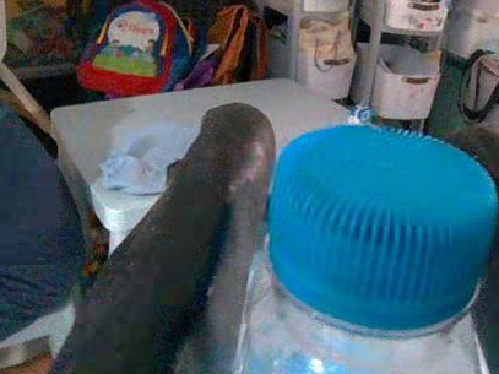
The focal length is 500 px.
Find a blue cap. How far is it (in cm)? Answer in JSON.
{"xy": [383, 216], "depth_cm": 6.3}
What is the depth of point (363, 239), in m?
0.063
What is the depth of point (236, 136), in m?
0.082
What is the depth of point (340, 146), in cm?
7.7
